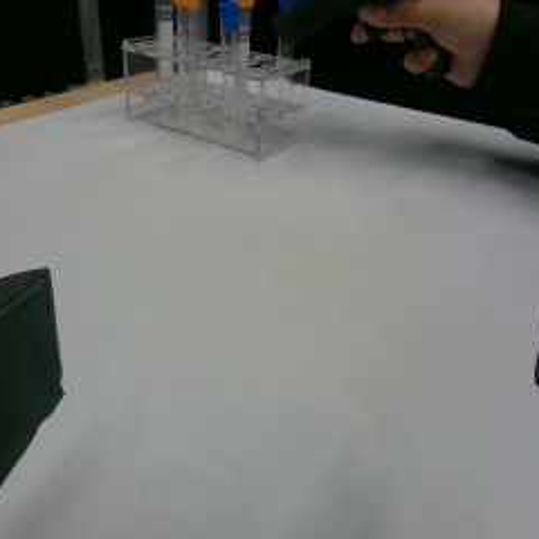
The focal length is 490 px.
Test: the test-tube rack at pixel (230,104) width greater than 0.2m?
No
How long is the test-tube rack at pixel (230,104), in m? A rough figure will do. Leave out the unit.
0.17
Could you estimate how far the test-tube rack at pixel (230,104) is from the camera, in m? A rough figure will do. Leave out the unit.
0.43
